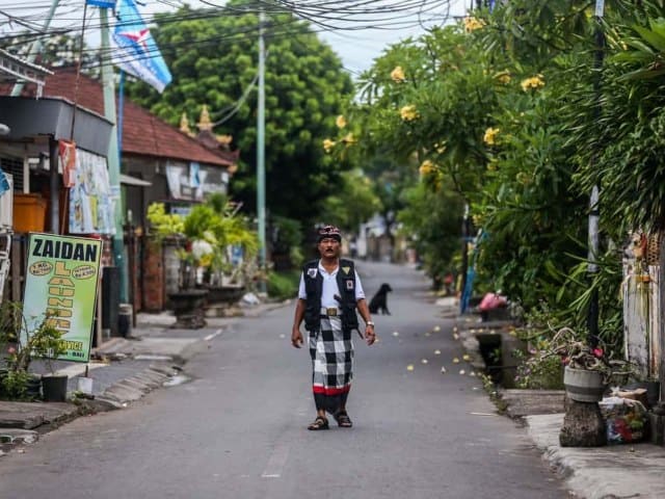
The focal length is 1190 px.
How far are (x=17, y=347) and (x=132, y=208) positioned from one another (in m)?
20.3

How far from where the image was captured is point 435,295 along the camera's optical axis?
162 ft

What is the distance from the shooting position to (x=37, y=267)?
47.4ft

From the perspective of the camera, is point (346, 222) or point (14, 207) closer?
point (14, 207)

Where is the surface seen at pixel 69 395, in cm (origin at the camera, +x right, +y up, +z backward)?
(-320, -177, -1447)

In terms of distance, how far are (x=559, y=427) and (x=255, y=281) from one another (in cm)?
3046

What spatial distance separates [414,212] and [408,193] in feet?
5.97

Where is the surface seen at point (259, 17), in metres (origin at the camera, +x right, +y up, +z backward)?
(-2.89, 9.15, -47.01)

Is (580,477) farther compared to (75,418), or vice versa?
(75,418)

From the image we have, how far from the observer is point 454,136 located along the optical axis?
2125 centimetres

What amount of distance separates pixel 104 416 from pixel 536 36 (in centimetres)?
780

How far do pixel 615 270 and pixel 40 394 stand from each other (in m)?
7.10

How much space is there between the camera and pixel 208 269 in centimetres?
3479

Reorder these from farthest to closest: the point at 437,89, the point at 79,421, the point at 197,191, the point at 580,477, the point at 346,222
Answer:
the point at 346,222 → the point at 197,191 → the point at 437,89 → the point at 79,421 → the point at 580,477

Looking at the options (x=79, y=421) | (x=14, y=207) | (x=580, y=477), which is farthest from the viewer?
(x=14, y=207)

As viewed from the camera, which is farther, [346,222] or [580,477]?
[346,222]

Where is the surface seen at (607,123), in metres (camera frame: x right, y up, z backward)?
(2.42, 1.11, -10.53)

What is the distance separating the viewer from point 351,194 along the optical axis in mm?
74760

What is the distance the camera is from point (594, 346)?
1369cm

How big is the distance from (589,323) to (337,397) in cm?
317

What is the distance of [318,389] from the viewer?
1213cm

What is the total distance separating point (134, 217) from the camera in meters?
34.4

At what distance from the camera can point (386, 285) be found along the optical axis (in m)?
35.5
